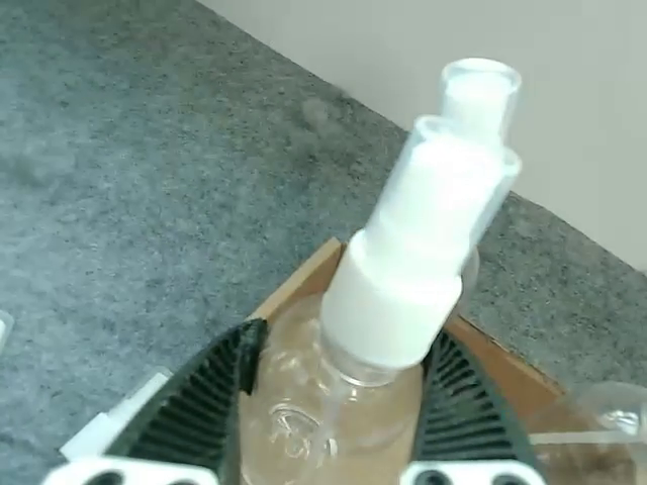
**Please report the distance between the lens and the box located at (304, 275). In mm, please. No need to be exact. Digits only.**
184

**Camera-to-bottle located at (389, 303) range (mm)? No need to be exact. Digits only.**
97

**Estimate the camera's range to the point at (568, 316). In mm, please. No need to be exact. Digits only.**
256

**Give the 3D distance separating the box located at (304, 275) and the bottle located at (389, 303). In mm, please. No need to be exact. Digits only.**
91

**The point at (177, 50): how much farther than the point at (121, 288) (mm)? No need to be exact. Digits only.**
112

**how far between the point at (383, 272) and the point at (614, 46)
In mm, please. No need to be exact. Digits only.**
220

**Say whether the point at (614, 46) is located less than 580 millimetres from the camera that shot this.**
Yes.

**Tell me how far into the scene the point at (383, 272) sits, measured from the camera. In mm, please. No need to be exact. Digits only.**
96

